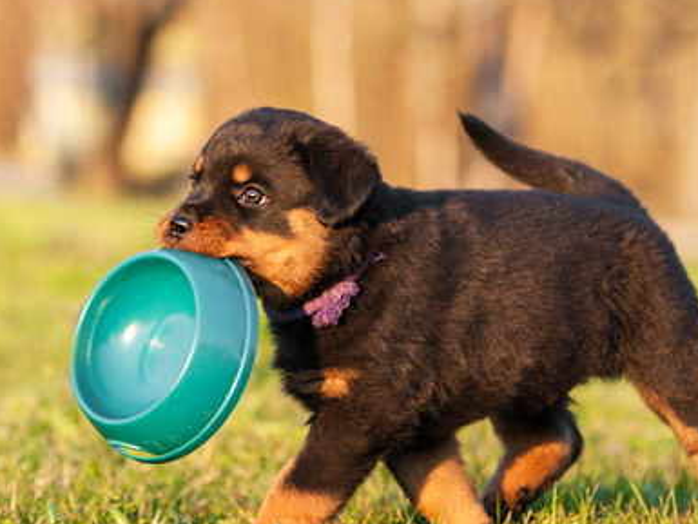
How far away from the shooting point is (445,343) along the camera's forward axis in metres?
3.36

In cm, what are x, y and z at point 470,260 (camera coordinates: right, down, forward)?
(35, -1, 346)

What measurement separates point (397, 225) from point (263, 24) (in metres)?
26.8

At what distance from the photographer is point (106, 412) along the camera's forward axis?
10.9 ft

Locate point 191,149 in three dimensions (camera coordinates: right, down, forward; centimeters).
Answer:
(-338, -241, 2563)

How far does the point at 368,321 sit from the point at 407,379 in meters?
0.19

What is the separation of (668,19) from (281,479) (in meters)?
12.7

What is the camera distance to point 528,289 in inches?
137

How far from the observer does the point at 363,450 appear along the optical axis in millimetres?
3176

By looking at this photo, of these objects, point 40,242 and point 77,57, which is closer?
point 40,242

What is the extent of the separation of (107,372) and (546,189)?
170 centimetres

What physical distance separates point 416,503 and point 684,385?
91cm

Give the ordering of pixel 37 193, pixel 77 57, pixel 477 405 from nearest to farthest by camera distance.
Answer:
pixel 477 405 → pixel 37 193 → pixel 77 57

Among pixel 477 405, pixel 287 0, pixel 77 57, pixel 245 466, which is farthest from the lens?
pixel 287 0

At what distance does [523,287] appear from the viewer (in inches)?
137

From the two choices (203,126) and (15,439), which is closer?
(15,439)

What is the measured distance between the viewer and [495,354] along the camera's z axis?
343cm

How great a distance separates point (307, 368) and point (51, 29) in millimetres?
23224

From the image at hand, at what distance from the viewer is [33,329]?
7867mm

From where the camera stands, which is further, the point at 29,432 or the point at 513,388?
the point at 29,432

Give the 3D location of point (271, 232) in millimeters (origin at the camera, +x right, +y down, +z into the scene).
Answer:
(-220, -82, 3366)

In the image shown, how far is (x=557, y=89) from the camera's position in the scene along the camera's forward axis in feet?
92.5

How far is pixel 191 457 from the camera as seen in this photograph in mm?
4456
